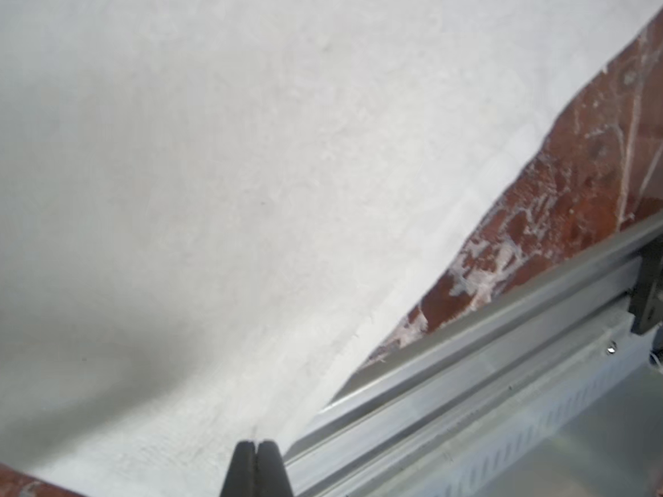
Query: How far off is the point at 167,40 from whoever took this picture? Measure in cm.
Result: 8.6 centimeters
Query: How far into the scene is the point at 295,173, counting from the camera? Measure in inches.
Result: 4.7 inches
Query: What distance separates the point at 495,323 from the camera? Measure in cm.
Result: 22.6 centimeters
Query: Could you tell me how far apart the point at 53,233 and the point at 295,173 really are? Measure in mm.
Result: 69 millimeters
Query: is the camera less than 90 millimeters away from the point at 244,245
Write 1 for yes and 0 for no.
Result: 0
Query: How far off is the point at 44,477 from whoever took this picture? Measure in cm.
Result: 10.1 centimeters
